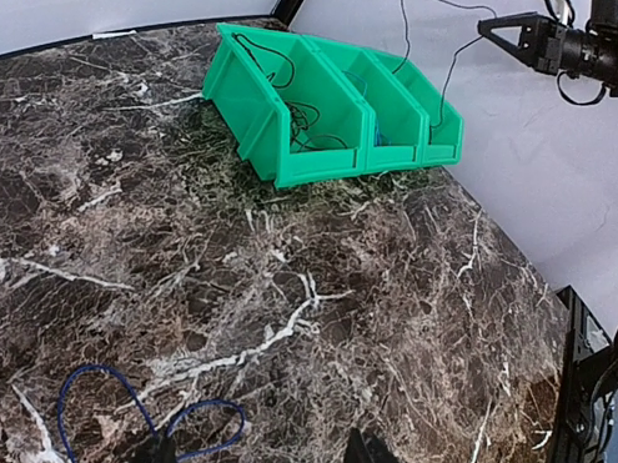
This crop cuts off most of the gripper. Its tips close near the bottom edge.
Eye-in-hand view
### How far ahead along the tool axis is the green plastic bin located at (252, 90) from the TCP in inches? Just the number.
13.7

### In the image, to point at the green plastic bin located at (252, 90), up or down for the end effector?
up

